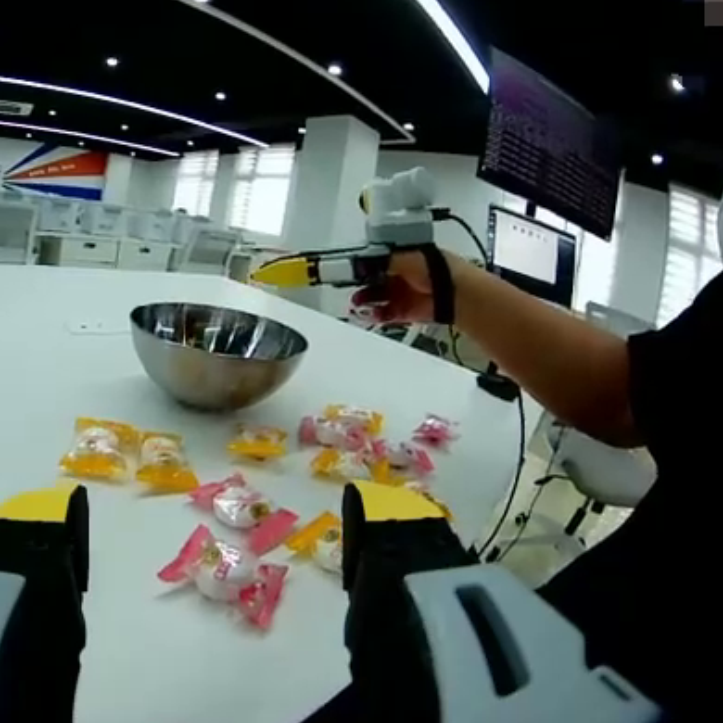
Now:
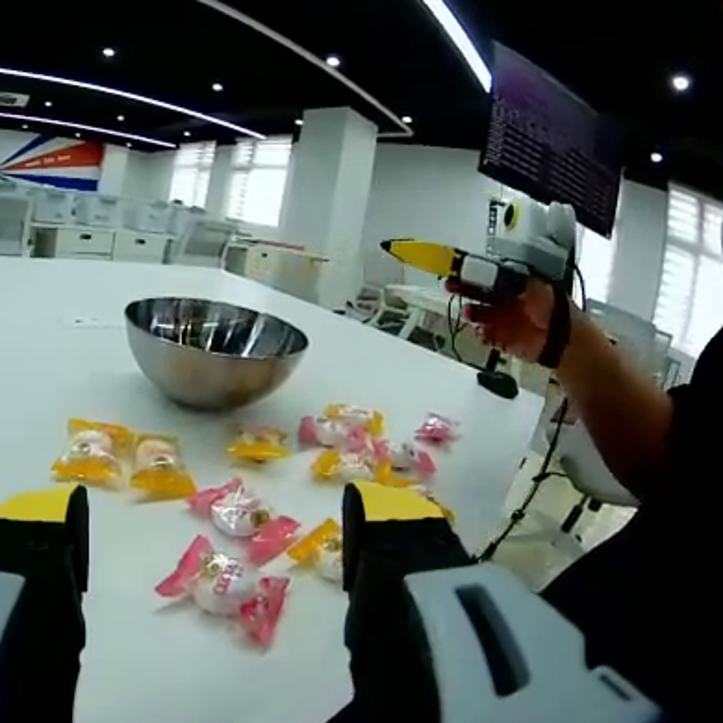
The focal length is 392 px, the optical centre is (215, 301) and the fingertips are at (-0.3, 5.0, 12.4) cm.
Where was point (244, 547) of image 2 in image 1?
[244, 537]
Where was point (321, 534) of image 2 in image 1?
[319, 527]
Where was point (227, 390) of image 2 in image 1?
[228, 390]
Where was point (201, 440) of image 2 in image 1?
[203, 438]
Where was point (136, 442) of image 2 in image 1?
[141, 439]
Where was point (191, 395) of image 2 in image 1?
[194, 396]
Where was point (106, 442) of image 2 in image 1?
[112, 439]
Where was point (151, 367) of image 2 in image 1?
[155, 369]
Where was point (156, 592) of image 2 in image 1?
[159, 577]
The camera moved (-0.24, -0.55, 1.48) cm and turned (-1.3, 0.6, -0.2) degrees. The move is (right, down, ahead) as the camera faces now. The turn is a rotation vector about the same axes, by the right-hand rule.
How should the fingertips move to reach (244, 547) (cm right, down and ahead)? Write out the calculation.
Same point in image 1: (244, 537)
Lens distortion: too large to triangulate
Depth by eye: about 21.9 cm
Right of the camera: about 1.9 cm
Down from the camera: about 16.1 cm
From the fingertips = (right, down, depth) - fingertips = (1.9, 16.1, 21.9) - (-0.3, 5.0, 12.4) = (2.2, 11.1, 9.5) cm
If I closed now, would that point be between the fingertips? no
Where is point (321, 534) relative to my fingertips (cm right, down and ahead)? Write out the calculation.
Same point in image 1: (319, 527)
Lens distortion: too large to triangulate
Depth by eye: about 22.3 cm
Right of the camera: about 7.1 cm
Down from the camera: about 15.7 cm
From the fingertips = (right, down, depth) - fingertips = (7.1, 15.7, 22.3) - (-0.3, 5.0, 12.4) = (7.4, 10.7, 9.9) cm
If I closed now, would that point be between the fingertips? no
